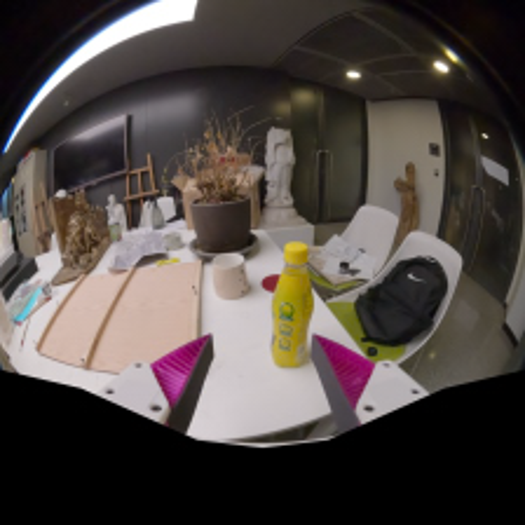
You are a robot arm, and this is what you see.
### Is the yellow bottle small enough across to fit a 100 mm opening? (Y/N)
Y

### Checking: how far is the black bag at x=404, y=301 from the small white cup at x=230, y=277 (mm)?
683 mm

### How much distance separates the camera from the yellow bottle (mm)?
275 mm

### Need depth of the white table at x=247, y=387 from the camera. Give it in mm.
302 mm

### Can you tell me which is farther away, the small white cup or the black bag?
The black bag

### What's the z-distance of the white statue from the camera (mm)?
2326 mm

